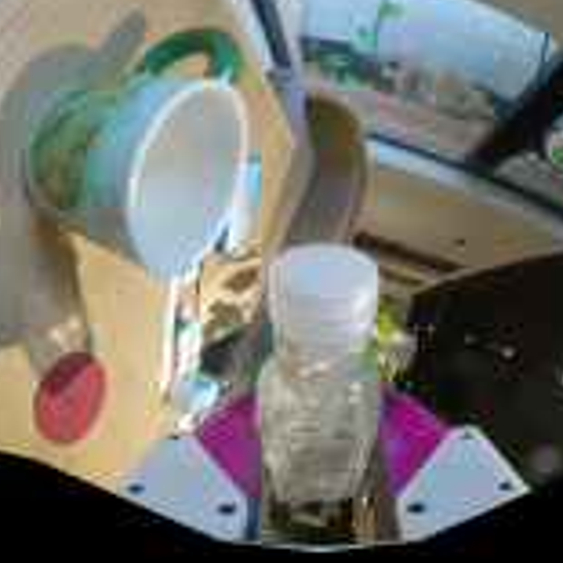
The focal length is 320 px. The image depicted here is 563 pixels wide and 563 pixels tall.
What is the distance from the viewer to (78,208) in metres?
0.097

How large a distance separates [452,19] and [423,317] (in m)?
5.818

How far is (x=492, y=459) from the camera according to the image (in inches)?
2.85

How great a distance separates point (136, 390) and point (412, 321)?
6.289 metres

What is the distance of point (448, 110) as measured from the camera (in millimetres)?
1065

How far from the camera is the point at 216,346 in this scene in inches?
18.66

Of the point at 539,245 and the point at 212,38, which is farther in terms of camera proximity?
the point at 539,245

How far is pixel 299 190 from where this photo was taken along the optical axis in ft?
4.461

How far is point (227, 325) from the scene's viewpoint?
18.02 inches

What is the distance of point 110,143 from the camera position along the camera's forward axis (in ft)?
0.272

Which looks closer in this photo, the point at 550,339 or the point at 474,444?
the point at 474,444

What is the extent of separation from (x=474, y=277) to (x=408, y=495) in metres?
4.255

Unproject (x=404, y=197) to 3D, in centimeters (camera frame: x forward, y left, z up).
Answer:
(201.7, -84.1, 57.4)

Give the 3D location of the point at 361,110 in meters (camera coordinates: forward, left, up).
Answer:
(1.379, -0.378, 0.846)

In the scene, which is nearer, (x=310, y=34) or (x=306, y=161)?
(x=310, y=34)

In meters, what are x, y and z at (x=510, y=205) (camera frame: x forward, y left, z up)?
(1.423, -1.287, 0.424)

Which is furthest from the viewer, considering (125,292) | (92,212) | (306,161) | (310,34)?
(306,161)

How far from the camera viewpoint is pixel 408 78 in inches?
38.53

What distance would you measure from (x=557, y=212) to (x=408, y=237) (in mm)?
1807

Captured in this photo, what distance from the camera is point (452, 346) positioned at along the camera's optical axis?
4.197 m

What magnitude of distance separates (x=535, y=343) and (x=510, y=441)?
1.146 meters

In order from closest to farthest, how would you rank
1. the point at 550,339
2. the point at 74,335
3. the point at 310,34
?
the point at 74,335 < the point at 310,34 < the point at 550,339

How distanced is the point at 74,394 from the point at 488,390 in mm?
4084
